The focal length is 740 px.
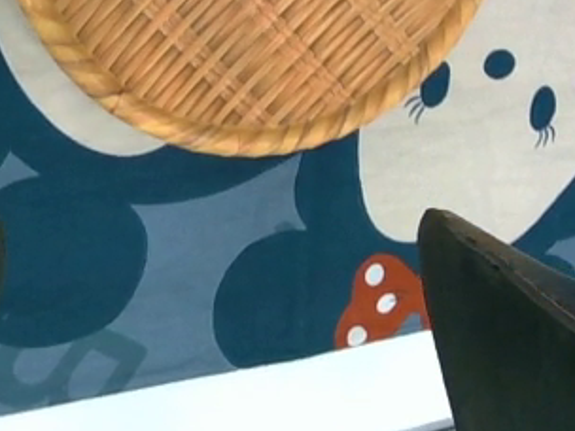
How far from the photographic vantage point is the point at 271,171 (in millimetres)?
287

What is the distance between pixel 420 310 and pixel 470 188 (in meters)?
0.061

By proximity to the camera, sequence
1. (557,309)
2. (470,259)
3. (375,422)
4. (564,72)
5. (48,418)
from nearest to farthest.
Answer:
(557,309) → (470,259) → (48,418) → (564,72) → (375,422)

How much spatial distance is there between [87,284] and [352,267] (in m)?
0.113

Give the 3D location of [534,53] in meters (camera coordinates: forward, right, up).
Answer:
(0.317, 0.103, 0.068)

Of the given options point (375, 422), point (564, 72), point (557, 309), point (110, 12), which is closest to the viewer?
point (557, 309)

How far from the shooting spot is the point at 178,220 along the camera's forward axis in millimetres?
280

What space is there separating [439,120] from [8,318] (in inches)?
7.39

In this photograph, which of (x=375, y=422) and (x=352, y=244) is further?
(x=375, y=422)

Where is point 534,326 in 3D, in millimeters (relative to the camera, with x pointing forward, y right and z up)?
(101, 31, -14)

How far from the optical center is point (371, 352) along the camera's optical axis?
35.2 cm

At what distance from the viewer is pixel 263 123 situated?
260 mm

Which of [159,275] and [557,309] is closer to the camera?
[557,309]

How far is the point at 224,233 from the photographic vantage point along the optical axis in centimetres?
29.1

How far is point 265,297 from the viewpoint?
31.2cm

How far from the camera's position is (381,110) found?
10.70 inches

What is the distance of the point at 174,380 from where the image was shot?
12.28 inches

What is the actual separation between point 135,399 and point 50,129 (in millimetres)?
124

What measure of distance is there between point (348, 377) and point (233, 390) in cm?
5.7

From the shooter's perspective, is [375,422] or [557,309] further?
[375,422]

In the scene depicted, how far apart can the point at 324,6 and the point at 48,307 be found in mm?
150

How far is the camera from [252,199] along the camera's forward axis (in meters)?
0.289

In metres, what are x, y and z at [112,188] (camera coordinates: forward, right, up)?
(0.263, -0.063, 0.010)
